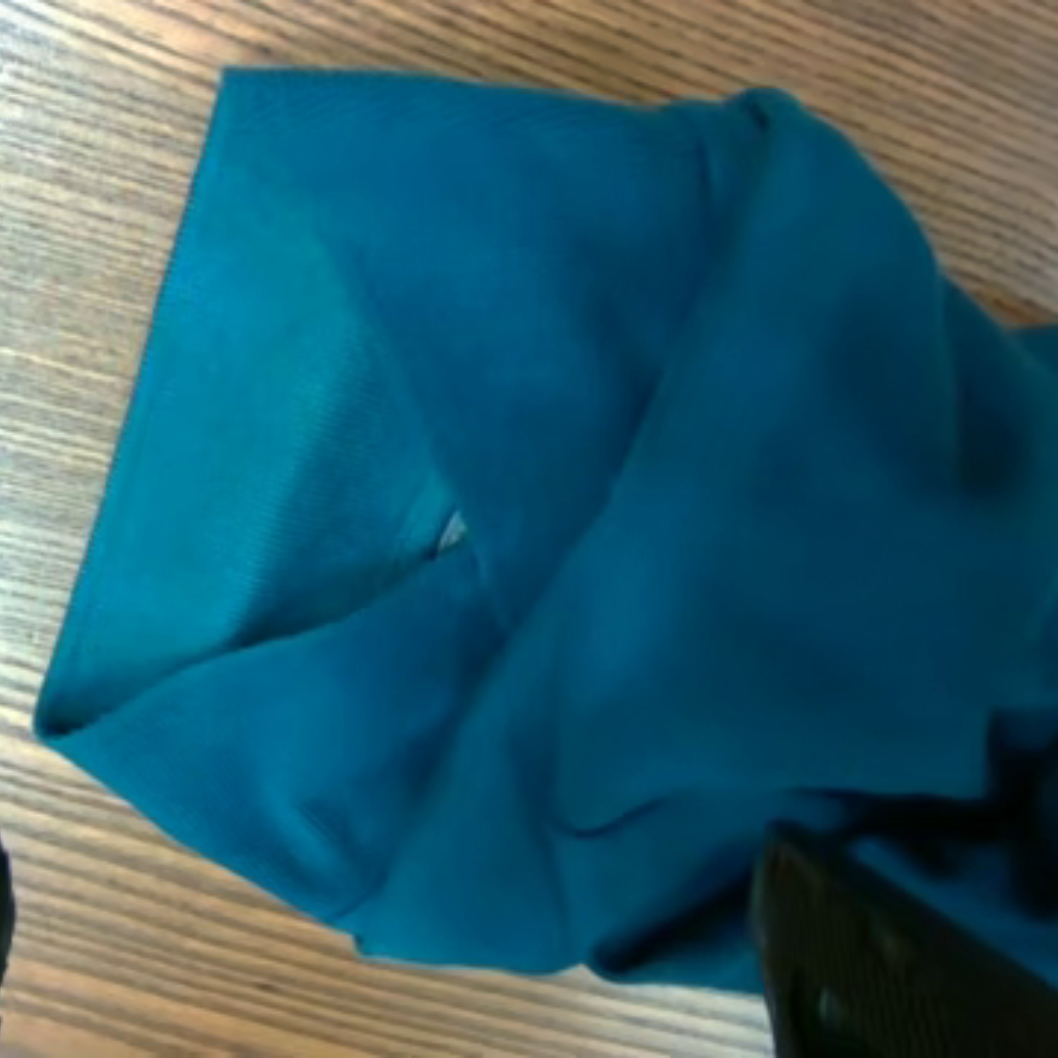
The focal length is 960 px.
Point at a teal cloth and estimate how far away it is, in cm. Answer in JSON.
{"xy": [633, 548], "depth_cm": 19.2}
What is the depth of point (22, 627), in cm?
20.2
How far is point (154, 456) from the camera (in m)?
0.189
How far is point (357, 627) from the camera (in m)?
0.202
